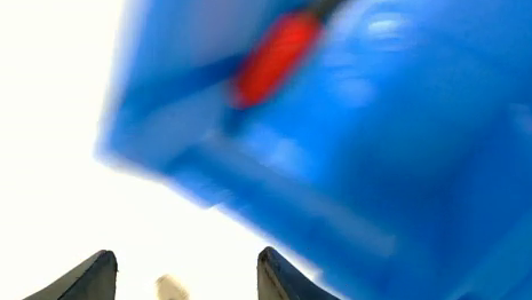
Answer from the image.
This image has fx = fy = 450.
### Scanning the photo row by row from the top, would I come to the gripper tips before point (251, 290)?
yes

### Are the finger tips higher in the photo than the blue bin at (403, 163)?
no

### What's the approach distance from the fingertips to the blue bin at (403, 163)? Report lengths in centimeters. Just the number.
8.6

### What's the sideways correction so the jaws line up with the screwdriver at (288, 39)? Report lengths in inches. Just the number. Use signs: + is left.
-1.9

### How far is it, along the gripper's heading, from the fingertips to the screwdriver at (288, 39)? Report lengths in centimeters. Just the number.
12.0

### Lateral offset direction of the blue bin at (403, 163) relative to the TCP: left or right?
right

